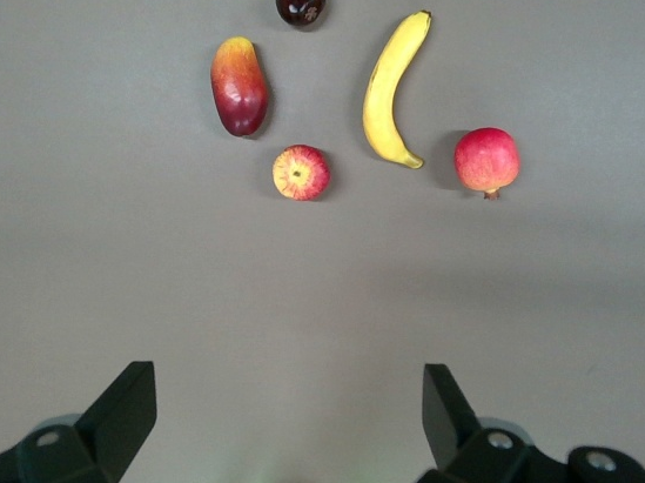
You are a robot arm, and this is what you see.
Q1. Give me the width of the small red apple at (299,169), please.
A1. Approximately 2.7 in

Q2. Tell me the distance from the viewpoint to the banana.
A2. Approximately 22.1 in

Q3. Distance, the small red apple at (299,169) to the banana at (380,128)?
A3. Approximately 4.4 in

